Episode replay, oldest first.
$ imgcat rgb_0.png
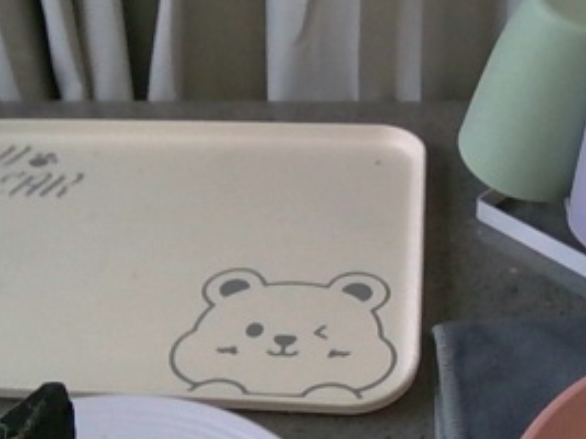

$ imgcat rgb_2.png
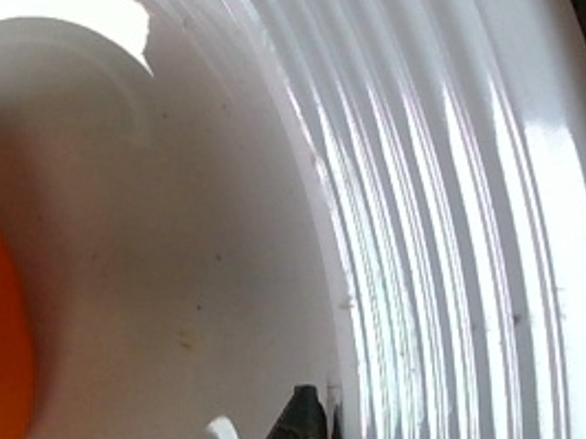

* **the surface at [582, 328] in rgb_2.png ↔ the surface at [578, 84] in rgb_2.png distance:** 19 millimeters.
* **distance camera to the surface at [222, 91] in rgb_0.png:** 714 millimeters.
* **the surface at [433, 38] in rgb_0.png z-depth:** 656 millimeters.
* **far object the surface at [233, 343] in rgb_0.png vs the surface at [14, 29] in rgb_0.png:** The surface at [14, 29] in rgb_0.png.
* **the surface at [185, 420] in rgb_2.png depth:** 127 millimeters.
